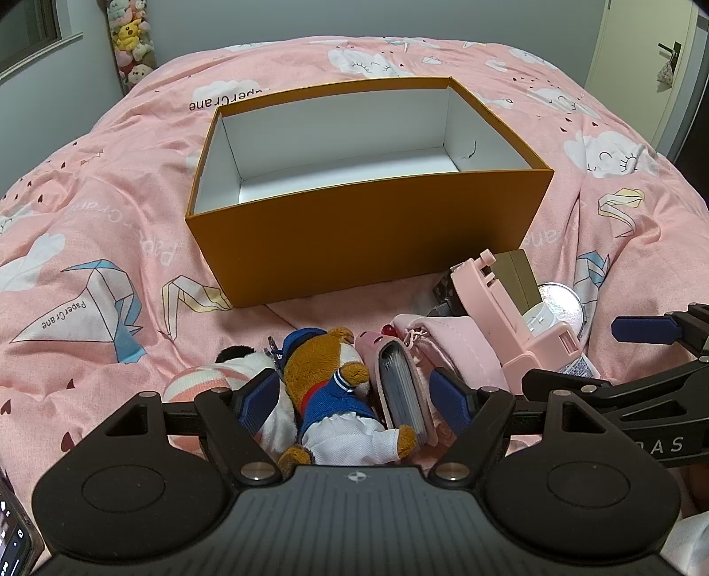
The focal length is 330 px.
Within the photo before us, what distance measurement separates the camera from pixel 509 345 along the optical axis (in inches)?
7.44

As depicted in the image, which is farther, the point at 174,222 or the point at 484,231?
the point at 174,222

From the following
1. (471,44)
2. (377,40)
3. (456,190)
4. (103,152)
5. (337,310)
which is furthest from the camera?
(471,44)

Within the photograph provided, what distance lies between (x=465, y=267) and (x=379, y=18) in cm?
206.5

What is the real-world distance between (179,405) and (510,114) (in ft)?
1.918

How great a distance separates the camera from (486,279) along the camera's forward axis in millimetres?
207

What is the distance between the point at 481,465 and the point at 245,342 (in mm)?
244

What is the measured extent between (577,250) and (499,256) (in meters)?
0.127

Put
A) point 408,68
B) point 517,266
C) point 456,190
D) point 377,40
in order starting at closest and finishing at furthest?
point 456,190 → point 517,266 → point 408,68 → point 377,40

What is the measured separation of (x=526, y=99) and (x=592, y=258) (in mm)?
624

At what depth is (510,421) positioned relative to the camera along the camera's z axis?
3.43 inches

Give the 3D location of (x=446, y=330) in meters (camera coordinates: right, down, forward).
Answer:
(0.053, 0.020, 0.189)

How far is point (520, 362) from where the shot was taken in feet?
0.609

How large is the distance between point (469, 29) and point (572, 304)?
214.0 cm

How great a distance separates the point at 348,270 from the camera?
28.6cm

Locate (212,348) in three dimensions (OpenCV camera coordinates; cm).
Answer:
(-12.2, 4.4, 26.0)

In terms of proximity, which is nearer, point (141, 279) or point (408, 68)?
point (141, 279)

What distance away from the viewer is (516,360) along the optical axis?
18.7cm

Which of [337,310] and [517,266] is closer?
[517,266]

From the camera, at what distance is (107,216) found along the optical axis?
0.855ft

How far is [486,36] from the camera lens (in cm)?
151.5

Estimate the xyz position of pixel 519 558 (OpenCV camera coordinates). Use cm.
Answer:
(2.5, 4.0, 3.4)

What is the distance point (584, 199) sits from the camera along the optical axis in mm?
317
